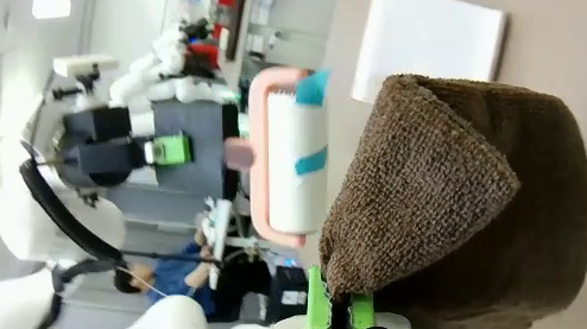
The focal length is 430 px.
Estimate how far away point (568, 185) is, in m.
0.134
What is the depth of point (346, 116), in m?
0.618
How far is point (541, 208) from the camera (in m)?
0.135
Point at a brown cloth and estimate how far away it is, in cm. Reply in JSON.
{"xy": [459, 217], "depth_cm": 10.6}
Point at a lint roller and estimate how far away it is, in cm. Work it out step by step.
Pixel: (285, 147)
Edge pixels: (277, 68), (277, 242)
Size in pixels = 242 − 68 = 174 px
True size ≈ 12.9 cm
Distance = focal length × true size ÷ size in pixels = 430 × 12.9 ÷ 174 = 31.9 cm
